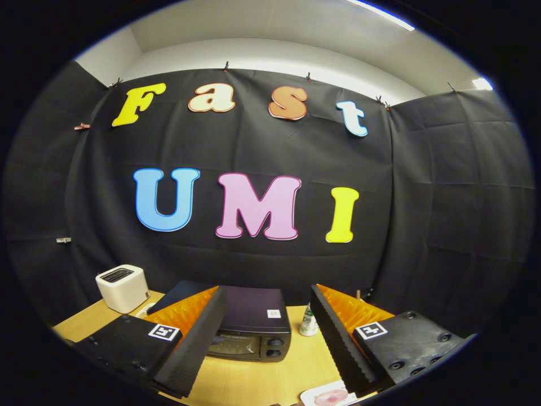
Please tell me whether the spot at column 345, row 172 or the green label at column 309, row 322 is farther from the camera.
The spot at column 345, row 172
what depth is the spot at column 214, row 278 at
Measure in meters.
0.753 meters
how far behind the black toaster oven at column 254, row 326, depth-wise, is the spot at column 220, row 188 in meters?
0.463 meters
